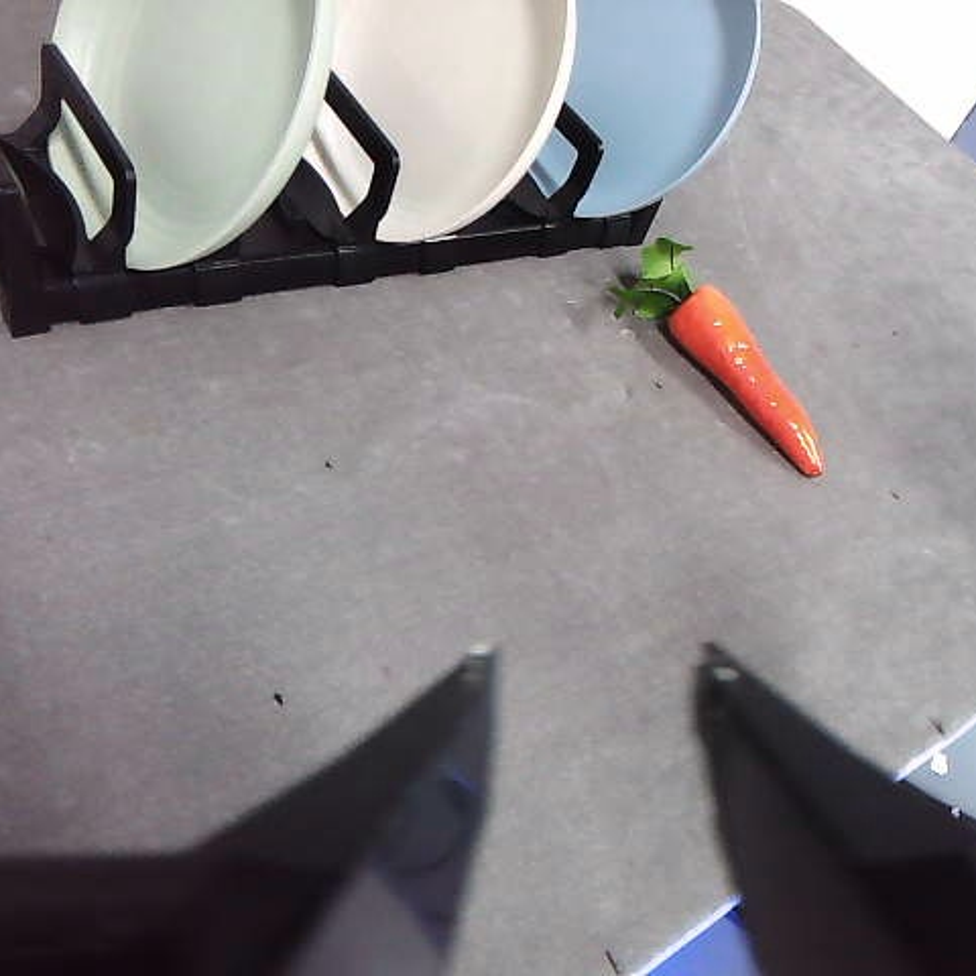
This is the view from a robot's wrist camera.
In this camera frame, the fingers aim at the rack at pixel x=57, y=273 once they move up.
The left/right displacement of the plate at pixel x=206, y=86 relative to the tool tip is 18.7 centimetres left.
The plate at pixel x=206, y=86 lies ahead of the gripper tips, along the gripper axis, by 36.7 centimetres.
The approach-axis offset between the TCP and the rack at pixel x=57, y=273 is 31.3 centimetres.
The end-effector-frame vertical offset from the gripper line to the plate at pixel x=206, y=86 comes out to 9.7 centimetres up.
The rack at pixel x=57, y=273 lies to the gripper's left.
